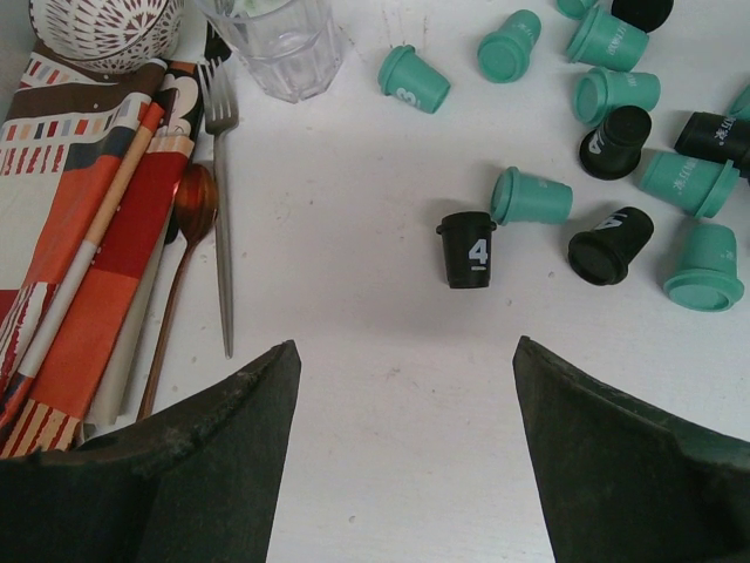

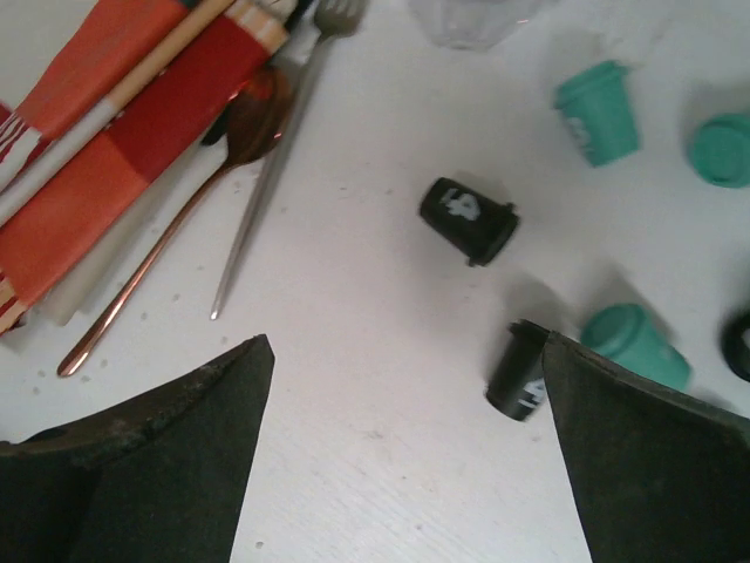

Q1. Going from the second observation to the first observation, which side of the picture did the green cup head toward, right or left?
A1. left

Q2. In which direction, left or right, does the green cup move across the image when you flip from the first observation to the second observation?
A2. right

